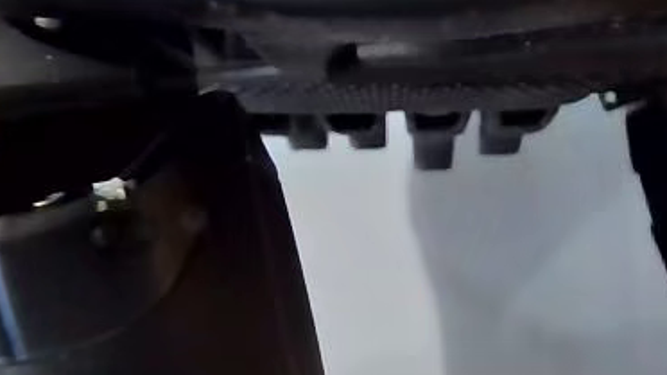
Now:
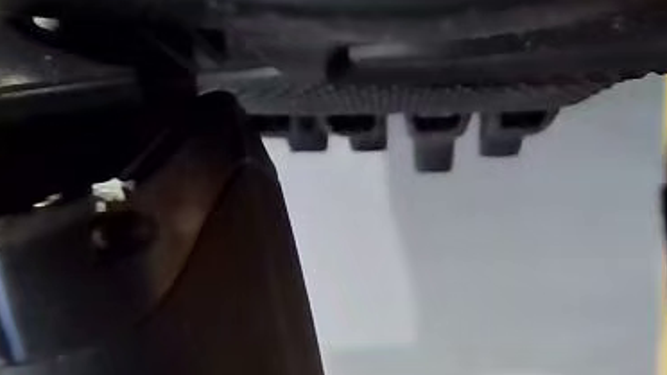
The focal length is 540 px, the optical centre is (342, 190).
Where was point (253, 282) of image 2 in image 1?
on the gripper
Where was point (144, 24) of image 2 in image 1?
on the gripper
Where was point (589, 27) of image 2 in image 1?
on the gripper
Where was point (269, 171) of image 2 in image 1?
on the gripper
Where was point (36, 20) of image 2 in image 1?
on the gripper
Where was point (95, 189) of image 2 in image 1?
on the gripper
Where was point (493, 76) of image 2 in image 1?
on the gripper
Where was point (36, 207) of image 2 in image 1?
on the gripper
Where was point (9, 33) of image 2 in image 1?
on the gripper
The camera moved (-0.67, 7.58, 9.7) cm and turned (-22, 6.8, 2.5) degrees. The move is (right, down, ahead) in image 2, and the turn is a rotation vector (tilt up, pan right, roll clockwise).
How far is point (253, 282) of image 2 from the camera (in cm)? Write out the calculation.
Match in image 1: it moves with the camera, so can't triangulate
Estimated depth ≈ 6.3 cm
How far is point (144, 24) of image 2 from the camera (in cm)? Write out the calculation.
Match in image 1: it moves with the camera, so can't triangulate
Estimated depth ≈ 5.7 cm
